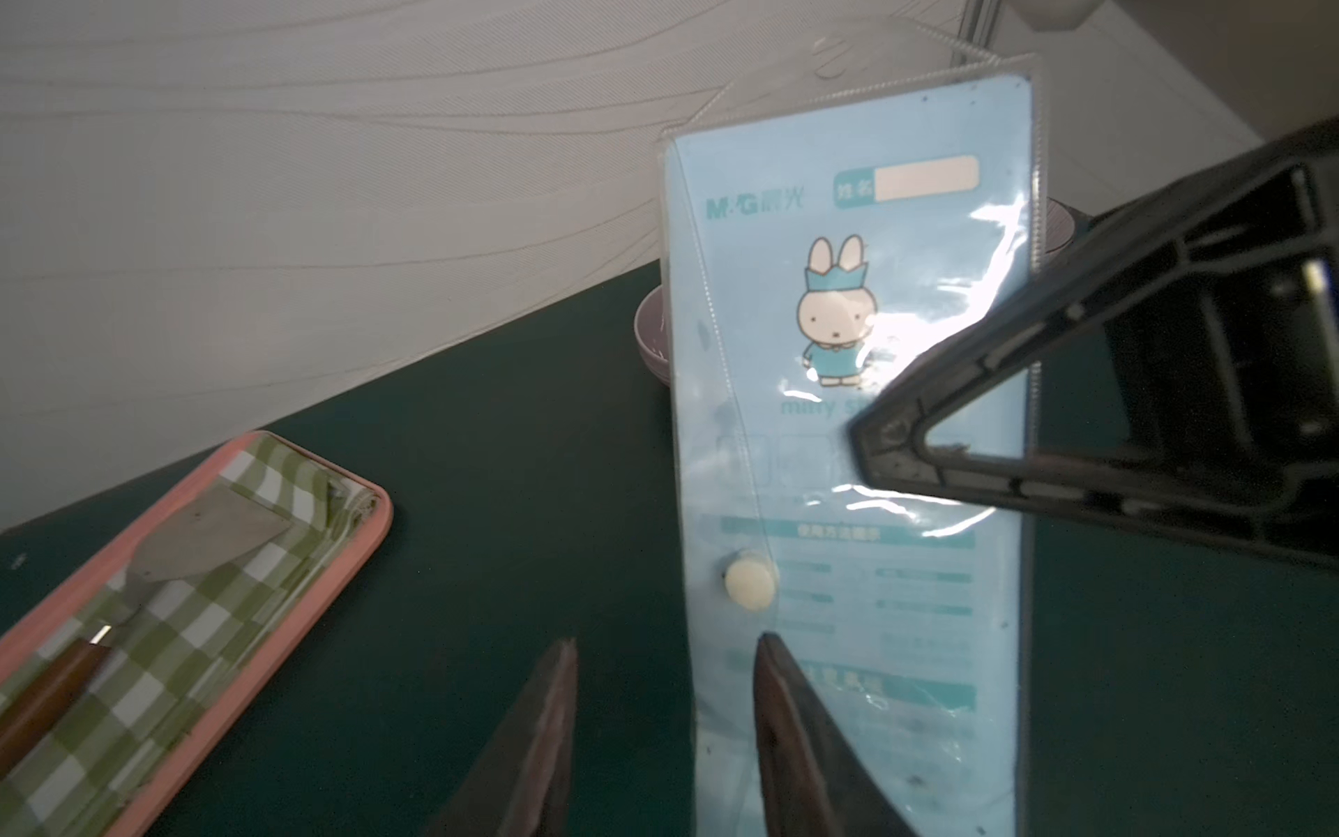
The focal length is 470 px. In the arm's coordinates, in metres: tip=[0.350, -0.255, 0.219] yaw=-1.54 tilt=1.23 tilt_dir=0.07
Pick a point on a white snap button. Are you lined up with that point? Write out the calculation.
White snap button: at (750, 579)
Going straight down, the gripper lands at: (690, 735)
Offset right in the picture ≈ 0.021 m
Offset up in the picture ≈ 0.023 m
Picture right, in the arm's axes = (cos(yaw), sin(yaw)) = (cos(-1.54), sin(-1.54)) = (0.031, -1.000)
Picture up, in the arm's axes = (-sin(yaw), cos(yaw)) = (1.000, 0.031)
Move = offset right * picture right + offset up * picture up = 0.021 * (0.031, -1.000) + 0.023 * (1.000, 0.031) = (0.024, -0.020) m
Goal = tip + move = (0.350, -0.255) + (0.024, -0.020) = (0.374, -0.275) m
Length of the move = sqrt(0.024^2 + (-0.020)^2) = 0.031 m
Lined up (within 0.02 m)? 0.031 >= 0.02, so no
